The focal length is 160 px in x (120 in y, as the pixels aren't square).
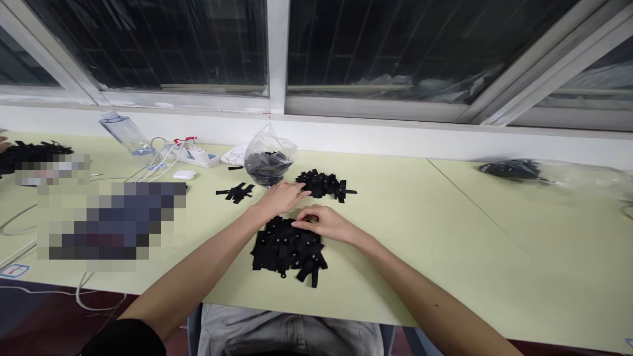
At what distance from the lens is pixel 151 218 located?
0.345 meters

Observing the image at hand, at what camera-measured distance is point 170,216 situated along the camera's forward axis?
15.02 inches

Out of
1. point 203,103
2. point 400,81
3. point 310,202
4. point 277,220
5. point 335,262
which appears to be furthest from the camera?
point 400,81

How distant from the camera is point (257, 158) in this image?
0.361m

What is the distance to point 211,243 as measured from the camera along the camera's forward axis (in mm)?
237

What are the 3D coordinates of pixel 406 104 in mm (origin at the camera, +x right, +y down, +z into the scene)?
(291, -325, 617)

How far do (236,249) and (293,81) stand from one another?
1.267 metres

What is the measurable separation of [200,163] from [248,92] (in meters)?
0.350

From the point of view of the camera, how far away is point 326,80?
86.5 centimetres

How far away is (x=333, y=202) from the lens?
452 millimetres

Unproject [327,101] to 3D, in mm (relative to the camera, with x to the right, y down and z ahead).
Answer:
(34, -355, 588)

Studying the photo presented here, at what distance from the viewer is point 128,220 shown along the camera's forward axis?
30.0 cm

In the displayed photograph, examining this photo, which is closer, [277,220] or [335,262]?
[335,262]

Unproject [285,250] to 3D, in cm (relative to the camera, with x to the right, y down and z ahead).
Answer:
(-6.1, 18.7, 31.3)

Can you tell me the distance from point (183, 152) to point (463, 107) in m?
0.952

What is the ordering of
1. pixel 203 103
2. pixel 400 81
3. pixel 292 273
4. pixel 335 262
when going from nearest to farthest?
pixel 292 273 → pixel 335 262 → pixel 203 103 → pixel 400 81

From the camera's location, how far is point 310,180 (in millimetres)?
473

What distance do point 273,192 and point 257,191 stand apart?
11.1cm

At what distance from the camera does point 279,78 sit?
47.4cm

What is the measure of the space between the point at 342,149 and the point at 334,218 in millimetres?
424

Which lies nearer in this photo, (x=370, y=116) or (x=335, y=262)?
(x=335, y=262)

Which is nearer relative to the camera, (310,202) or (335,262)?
(335,262)

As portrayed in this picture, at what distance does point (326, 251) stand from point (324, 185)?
21.7 centimetres
